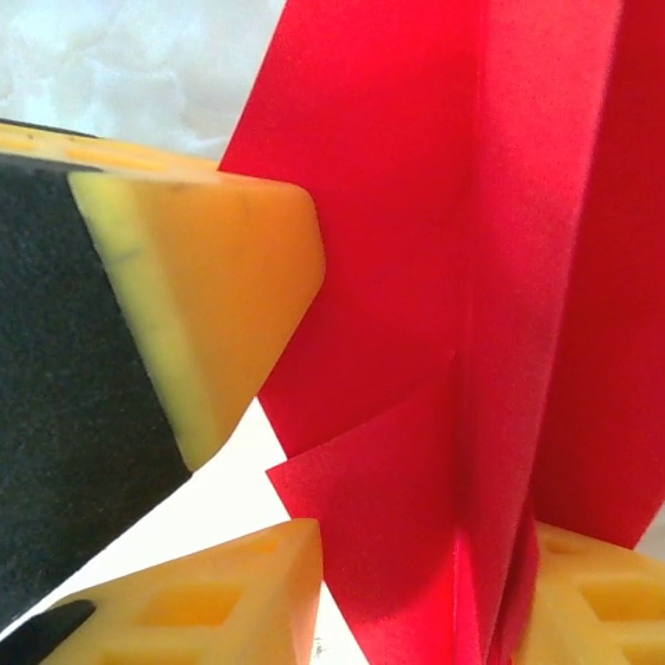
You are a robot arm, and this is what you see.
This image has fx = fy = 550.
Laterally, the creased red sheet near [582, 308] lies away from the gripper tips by 1.1 in right.
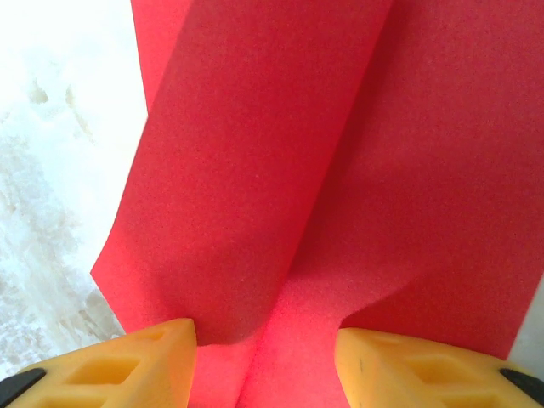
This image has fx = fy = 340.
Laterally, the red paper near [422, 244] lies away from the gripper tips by 1.3 in right.
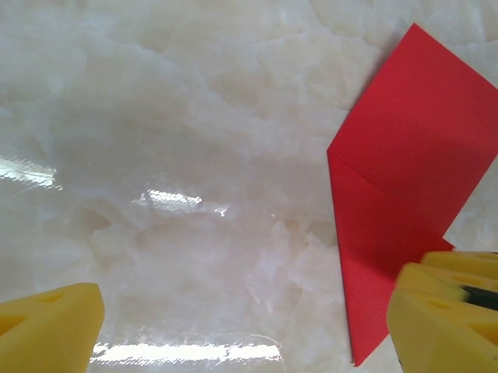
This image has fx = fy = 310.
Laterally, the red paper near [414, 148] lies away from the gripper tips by 4.4 in right.
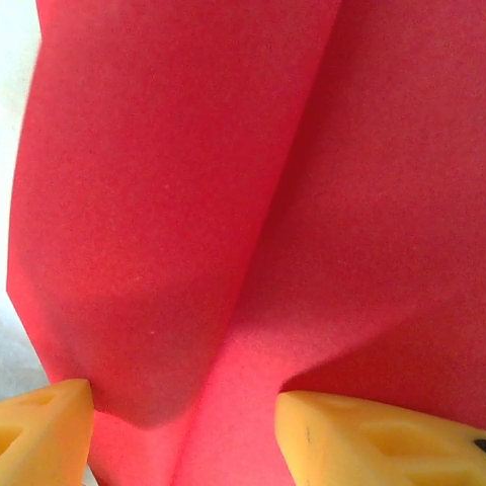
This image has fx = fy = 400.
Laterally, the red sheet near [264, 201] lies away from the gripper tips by 0.5 in right.
